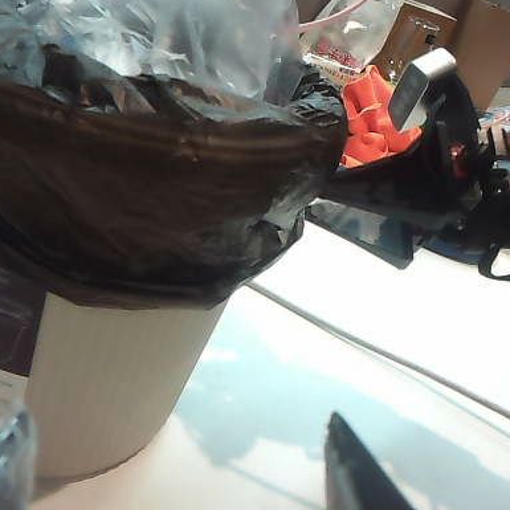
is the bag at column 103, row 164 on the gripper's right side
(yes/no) No.
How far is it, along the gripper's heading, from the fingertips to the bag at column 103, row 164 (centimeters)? 13.9 cm along the approach axis.
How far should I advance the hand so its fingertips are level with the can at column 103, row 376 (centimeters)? That'd be 16.9 cm.
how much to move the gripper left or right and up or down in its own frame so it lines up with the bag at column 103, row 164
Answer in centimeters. In the tool frame, pointing the fingers straight at the bag at column 103, row 164 calls for a shift of 4.2 cm to the left and 2.1 cm down.
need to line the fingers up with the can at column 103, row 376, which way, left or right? I'm going with left.
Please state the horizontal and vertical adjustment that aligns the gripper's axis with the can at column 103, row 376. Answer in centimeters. Move the gripper 6.3 cm to the left and 16.2 cm down.
